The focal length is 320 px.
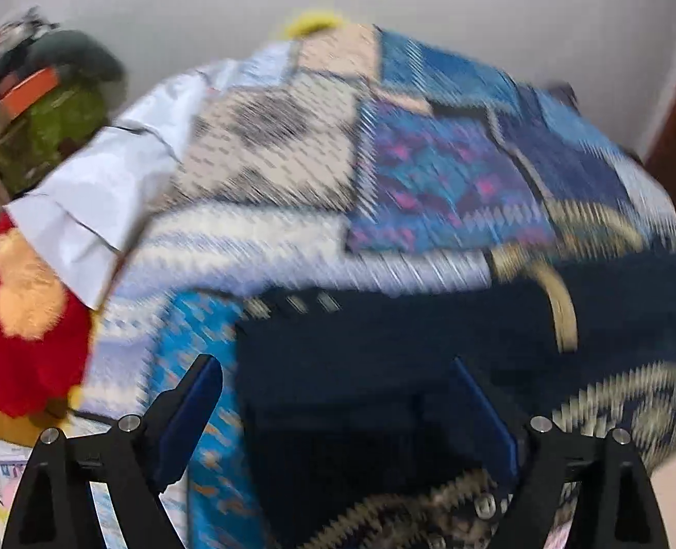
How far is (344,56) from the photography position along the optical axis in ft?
1.382

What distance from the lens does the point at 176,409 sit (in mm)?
76

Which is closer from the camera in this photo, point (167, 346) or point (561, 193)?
point (167, 346)

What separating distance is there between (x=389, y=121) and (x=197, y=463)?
1.446ft

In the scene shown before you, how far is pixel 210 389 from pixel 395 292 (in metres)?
0.180

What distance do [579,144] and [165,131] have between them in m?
0.666

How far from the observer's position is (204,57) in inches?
39.13

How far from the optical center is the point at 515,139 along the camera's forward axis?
386 mm

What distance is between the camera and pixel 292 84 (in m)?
0.397

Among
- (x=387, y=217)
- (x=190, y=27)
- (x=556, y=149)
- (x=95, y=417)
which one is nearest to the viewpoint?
(x=95, y=417)

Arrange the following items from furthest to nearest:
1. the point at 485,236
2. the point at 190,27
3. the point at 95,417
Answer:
the point at 190,27 > the point at 485,236 > the point at 95,417

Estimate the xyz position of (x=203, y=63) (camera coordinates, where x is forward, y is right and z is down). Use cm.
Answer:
(101.3, -55.8, -88.0)

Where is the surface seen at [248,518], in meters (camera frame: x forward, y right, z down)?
(0.163, -0.061, 0.168)

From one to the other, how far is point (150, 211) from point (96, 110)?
1227mm

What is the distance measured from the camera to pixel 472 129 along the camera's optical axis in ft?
1.353

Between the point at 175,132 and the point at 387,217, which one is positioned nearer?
the point at 387,217

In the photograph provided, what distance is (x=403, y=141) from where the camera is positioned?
15.30 inches

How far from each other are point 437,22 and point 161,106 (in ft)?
3.723

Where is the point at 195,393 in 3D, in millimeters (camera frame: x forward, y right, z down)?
(86, -44, 37)

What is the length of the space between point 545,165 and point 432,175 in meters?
0.152

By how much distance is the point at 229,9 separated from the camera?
0.838m

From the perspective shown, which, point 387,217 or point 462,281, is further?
point 387,217

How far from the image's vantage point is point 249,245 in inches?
11.18
